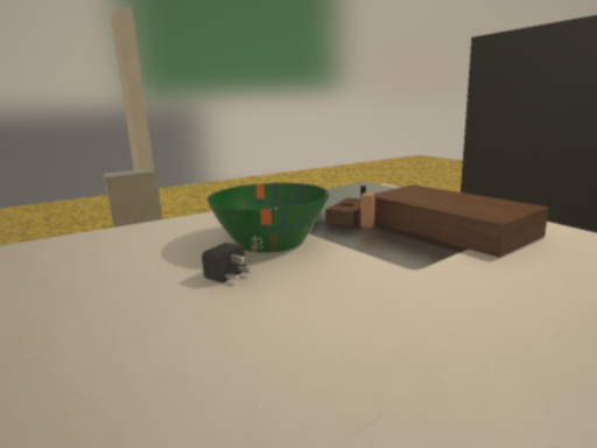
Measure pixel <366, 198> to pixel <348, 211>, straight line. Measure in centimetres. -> 3.8 cm
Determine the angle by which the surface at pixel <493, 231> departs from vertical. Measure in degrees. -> 0°
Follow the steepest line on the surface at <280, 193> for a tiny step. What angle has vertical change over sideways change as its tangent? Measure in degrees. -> 67°
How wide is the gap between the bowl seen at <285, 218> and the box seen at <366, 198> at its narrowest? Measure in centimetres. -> 6.7 cm
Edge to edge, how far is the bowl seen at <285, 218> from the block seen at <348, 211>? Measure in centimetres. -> 4.7 cm
